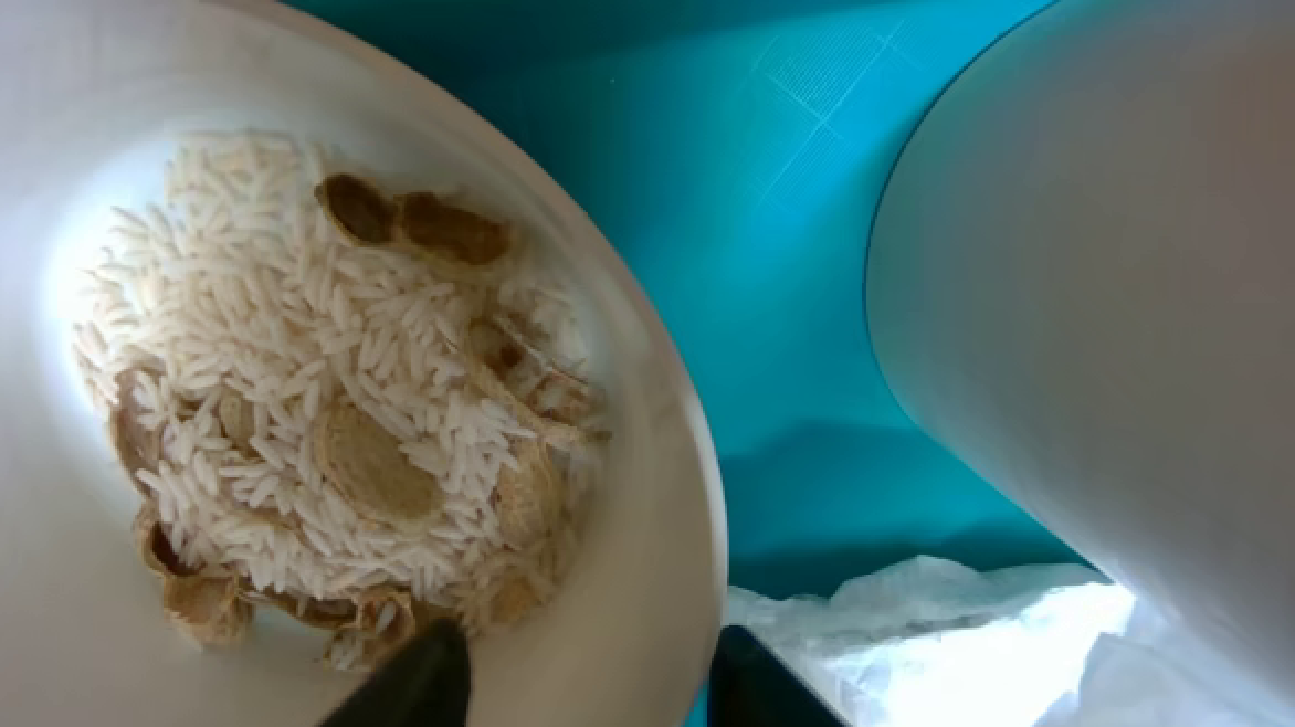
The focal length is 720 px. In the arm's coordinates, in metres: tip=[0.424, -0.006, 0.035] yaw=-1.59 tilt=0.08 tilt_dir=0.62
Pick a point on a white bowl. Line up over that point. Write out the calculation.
White bowl: at (49, 697)
Where the gripper would land: (588, 591)
Gap right in the picture ≈ -0.085 m
Gap up in the picture ≈ -0.020 m
Picture right, in the arm's axes = (cos(yaw), sin(yaw)) = (cos(-1.59), sin(-1.59)) = (-0.019, -1.000)
Picture up, in the arm's axes = (-sin(yaw), cos(yaw)) = (1.000, -0.019)
Move = gap right * picture right + gap up * picture up = -0.085 * (-0.019, -1.000) + (-0.020) * (1.000, -0.019) = (-0.018, 0.085) m
Target = tip + move = (0.424, -0.006) + (-0.018, 0.085) = (0.406, 0.079) m
Distance to move = sqrt((-0.018)^2 + 0.085^2) = 0.087 m
Already lined up (within 0.02 m)? 0.087 >= 0.02, so no
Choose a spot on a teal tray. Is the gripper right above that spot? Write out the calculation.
Teal tray: at (717, 113)
Where the gripper would land: (588, 591)
Gap right in the picture ≈ 0.016 m
Gap up in the picture ≈ 0.066 m
Picture right, in the arm's axes = (cos(yaw), sin(yaw)) = (cos(-1.59), sin(-1.59)) = (-0.019, -1.000)
Picture up, in the arm's axes = (-sin(yaw), cos(yaw)) = (1.000, -0.019)
Move = gap right * picture right + gap up * picture up = 0.016 * (-0.019, -1.000) + 0.066 * (1.000, -0.019) = (0.066, -0.017) m
Target = tip + move = (0.424, -0.006) + (0.066, -0.017) = (0.490, -0.023) m
Distance to move = sqrt(0.066^2 + (-0.017)^2) = 0.068 m
Lined up (within 0.02 m)? 0.068 >= 0.02, so no
